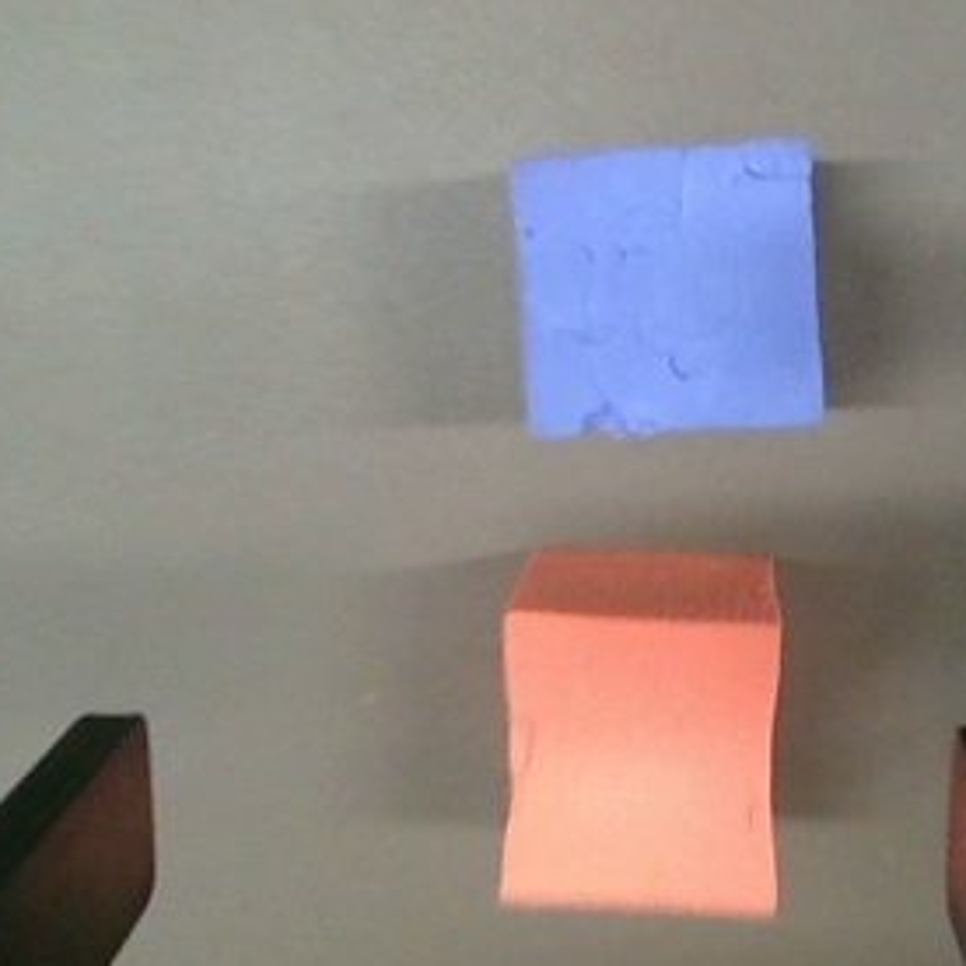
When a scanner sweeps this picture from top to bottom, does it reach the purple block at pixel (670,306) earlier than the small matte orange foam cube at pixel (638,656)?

Yes.

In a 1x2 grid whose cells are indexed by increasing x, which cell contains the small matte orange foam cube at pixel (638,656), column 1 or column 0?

Column 1.

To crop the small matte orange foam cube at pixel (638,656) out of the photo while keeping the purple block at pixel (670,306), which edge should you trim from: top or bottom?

Bottom.

